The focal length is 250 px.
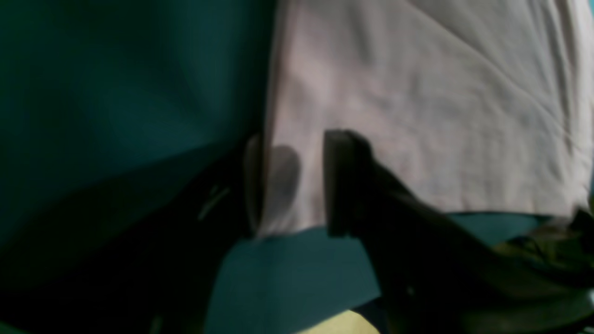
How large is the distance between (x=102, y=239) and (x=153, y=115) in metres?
0.043

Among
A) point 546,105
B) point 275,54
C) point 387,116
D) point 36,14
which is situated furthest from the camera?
point 546,105

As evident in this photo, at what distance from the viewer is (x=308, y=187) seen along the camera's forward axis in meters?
0.117

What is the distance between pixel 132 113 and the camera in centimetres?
7.9

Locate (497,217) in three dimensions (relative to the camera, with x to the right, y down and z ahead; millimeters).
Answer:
(163, 40, 209)

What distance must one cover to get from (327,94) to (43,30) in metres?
0.095

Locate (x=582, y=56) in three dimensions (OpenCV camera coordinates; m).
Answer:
(0.303, -0.122, 0.265)

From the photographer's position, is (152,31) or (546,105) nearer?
(152,31)

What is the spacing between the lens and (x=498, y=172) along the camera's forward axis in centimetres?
20.2

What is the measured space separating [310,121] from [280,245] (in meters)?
0.057

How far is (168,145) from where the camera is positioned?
3.37 inches

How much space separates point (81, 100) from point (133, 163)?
2.3 cm

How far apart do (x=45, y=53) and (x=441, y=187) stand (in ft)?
0.642

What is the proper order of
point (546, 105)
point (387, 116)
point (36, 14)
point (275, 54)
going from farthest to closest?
point (546, 105) > point (387, 116) > point (275, 54) > point (36, 14)

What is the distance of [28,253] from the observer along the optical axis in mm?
71

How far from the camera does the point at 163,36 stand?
8.0 centimetres

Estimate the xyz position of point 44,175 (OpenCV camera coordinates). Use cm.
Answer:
(-7.4, 0.2, 7.2)

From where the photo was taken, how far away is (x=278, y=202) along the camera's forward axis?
0.110 m

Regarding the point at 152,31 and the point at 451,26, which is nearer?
the point at 152,31

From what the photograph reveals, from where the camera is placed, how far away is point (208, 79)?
0.291 ft

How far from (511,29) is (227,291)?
25.7 centimetres

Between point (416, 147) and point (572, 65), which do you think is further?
point (572, 65)

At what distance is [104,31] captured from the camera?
0.073m
